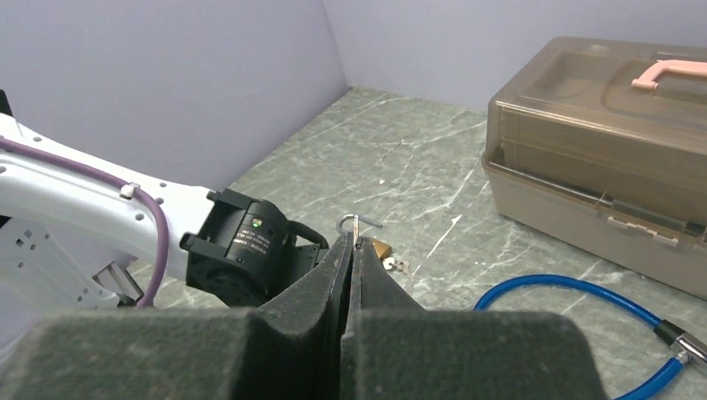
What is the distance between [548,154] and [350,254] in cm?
43.0

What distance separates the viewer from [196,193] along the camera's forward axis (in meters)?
0.315

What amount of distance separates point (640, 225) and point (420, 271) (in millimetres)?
287

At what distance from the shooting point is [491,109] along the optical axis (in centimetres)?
49.5

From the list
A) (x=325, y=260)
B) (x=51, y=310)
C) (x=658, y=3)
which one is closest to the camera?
(x=325, y=260)

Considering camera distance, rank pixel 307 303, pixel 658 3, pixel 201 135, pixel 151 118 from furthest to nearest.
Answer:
1. pixel 201 135
2. pixel 151 118
3. pixel 658 3
4. pixel 307 303

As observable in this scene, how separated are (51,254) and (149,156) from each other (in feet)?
1.383

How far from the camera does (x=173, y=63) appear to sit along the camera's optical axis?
0.761 m

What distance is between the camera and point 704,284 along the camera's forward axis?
0.413 meters

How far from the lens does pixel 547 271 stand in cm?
52.0

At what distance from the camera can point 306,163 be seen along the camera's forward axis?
86.8cm

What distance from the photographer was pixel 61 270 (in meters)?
0.415

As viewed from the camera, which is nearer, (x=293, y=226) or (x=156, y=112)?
(x=293, y=226)

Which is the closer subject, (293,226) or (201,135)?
(293,226)

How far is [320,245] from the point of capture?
0.361 metres

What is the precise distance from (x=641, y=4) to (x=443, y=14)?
331 mm

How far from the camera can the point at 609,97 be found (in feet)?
1.388

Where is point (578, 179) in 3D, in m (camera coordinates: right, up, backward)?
(0.274, 0.024, -0.457)

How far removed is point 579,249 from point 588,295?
0.074 meters

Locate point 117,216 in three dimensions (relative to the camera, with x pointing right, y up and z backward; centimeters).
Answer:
(-17.2, -1.2, -28.8)

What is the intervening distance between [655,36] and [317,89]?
72.9cm

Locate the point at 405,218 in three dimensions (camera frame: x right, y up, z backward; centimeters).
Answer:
(9.1, -3.1, -66.7)
